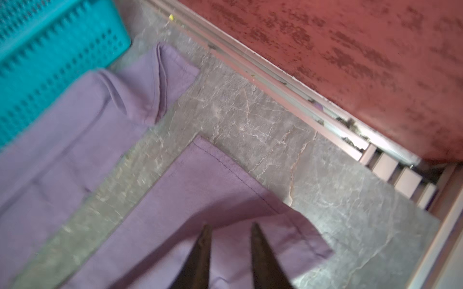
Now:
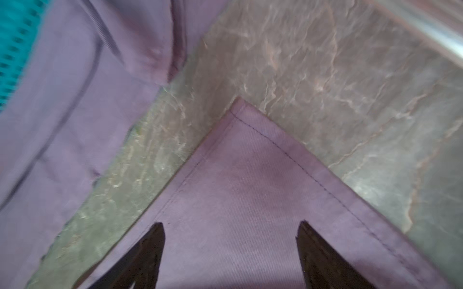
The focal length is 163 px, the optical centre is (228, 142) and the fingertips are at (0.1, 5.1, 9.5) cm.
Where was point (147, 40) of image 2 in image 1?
[143, 101]
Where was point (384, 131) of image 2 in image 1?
[274, 150]
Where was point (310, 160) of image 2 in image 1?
[237, 168]
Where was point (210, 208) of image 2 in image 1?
[177, 206]
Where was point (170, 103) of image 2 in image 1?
[153, 138]
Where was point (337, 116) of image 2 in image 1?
[251, 143]
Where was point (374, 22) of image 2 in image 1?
[264, 98]
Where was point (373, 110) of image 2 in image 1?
[268, 140]
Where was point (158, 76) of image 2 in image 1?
[148, 121]
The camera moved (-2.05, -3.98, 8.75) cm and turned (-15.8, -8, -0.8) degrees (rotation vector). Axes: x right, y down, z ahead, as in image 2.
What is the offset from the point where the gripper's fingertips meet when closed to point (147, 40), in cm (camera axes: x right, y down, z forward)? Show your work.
Same point in image 1: (143, 101)
Lens distortion: small
Without the rotation = (143, 101) rotated by (15.8, 8, 0.8) degrees = (163, 52)
Shift in x = 163 - 147 = 16 px
Pixels from centre = 163 - 228 = -65 px
Depth = (focal length * move right - pixels from centre * move ahead) / shift = (163 * (-2.05) - (-65) * 8.75) / 16 = (-334.15 - (-568.75)) / 16 = 234.6 / 16 = 14.7 cm
Right of the camera ~ -7.3 cm
Down from the camera ~ -8.6 cm
Offset = (right, down, depth) - fingertips = (-7.3, -8.6, 14.7) - (0.1, 5.1, 9.5) = (-7.4, -13.7, 5.2) cm
Between the fingers? no
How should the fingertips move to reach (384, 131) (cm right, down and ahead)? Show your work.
Same point in image 1: (274, 150)
Lens distortion: small
Without the rotation = (274, 150) rotated by (15.8, 8, 0.8) degrees = (302, 104)
Shift in x = 302 - 384 = -82 px
Pixels from centre = 302 - 228 = 74 px
Depth = (focal length * move right - pixels from centre * move ahead) / shift = (163 * (-2.05) - 74 * 8.75) / (-82) = (-334.15 - 647.5) / (-82) = -981.65 / (-82) = 12.0 cm
Right of the camera = (x - centre x) * depth / focal length = (384 - 228) * 12.0 / 163 = 11.5 cm
Down from the camera = (y - centre y) * depth / focal length = (131 - 142) * 12.0 / 163 = -0.8 cm
Offset = (right, down, depth) - fingertips = (11.5, -0.8, 12.0) - (0.1, 5.1, 9.5) = (11.4, -5.9, 2.5) cm
Between the fingers? no
